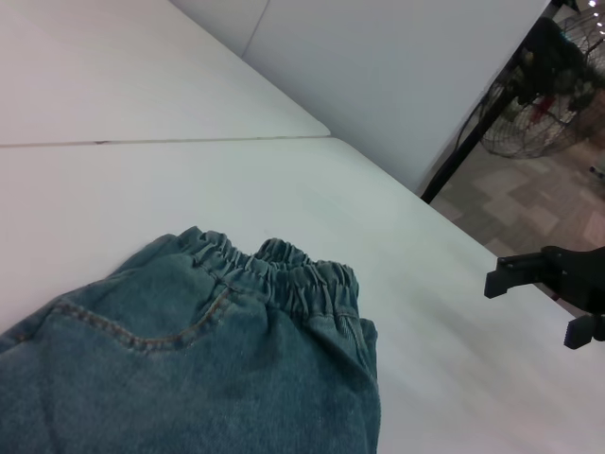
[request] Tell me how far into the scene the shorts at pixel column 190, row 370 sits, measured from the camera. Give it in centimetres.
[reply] Looking through the camera, the shorts at pixel column 190, row 370 is about 33.3 centimetres away.
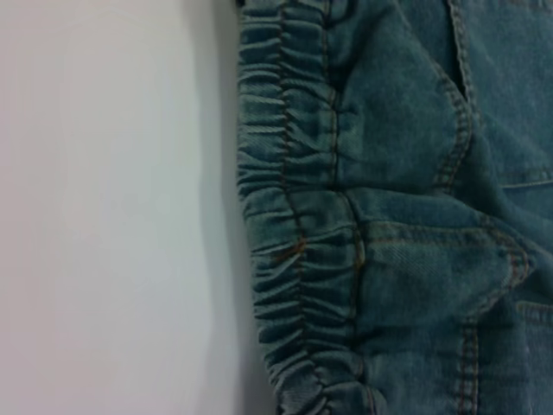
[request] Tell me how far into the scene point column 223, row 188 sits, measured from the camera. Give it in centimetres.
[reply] Looking through the camera, point column 223, row 188 is about 20.1 centimetres away.
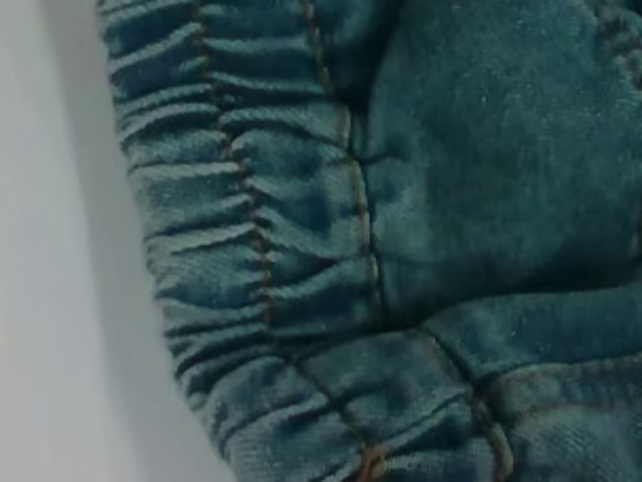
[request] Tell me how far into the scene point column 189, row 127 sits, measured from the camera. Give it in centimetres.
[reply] Looking through the camera, point column 189, row 127 is about 22.8 centimetres away.
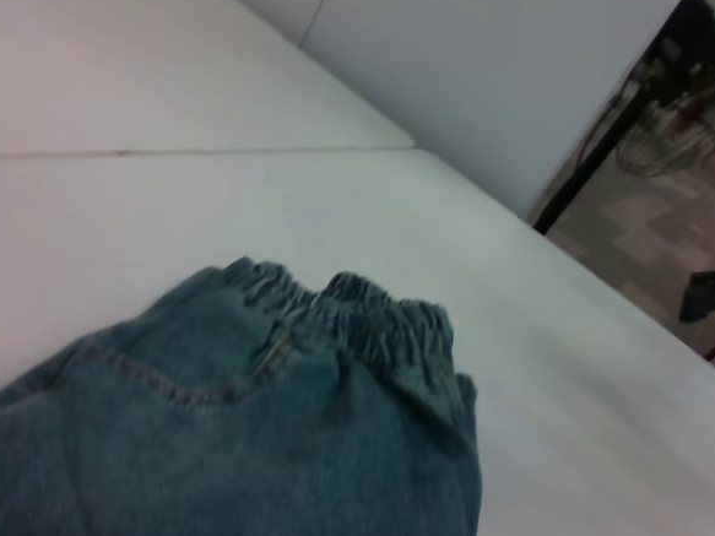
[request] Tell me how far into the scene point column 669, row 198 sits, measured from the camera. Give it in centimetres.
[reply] Looking through the camera, point column 669, row 198 is about 456.6 centimetres away.
